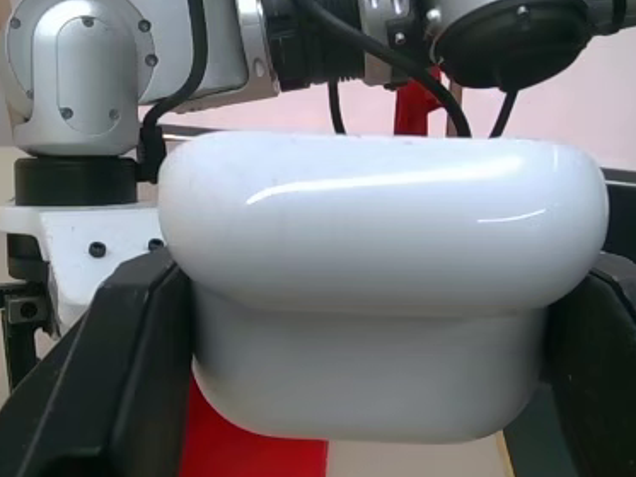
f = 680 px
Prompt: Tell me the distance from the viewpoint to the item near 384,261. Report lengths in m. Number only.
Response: 0.077

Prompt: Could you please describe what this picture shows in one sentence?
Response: A glossy, rounded white object sits between two black gripper fingers, with a silver and black robot arm and its cables behind it, along with some red items and a pale pink background.

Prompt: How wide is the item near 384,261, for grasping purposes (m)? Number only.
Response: 0.045

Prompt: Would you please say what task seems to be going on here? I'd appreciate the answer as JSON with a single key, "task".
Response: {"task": "holding a glossy white object between the gripper's fingers"}

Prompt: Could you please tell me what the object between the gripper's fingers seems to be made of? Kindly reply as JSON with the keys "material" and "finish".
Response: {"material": "ceramic or hard plastic", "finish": "smooth and glossy"}

